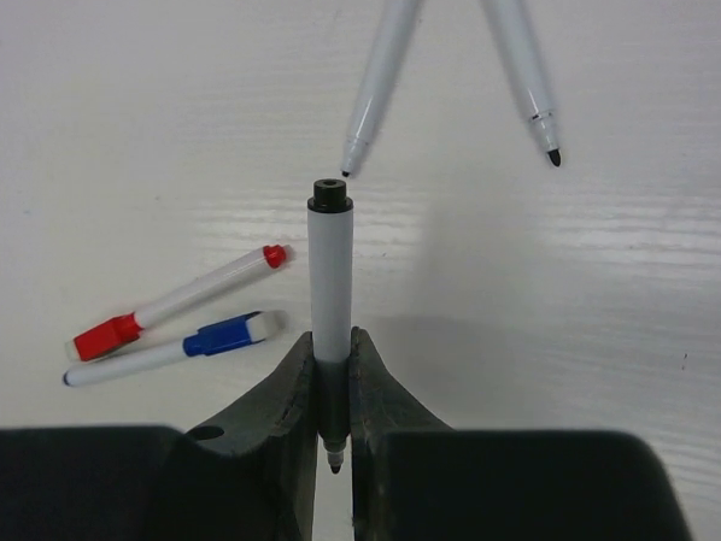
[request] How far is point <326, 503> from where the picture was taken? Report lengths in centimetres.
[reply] 19 centimetres
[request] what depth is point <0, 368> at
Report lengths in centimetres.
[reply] 23 centimetres
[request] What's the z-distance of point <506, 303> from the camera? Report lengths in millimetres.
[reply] 165 millimetres
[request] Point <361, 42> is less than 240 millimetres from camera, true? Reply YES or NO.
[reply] YES
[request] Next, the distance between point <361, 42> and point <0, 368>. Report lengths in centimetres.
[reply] 23 centimetres
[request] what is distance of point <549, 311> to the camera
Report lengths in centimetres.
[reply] 16 centimetres
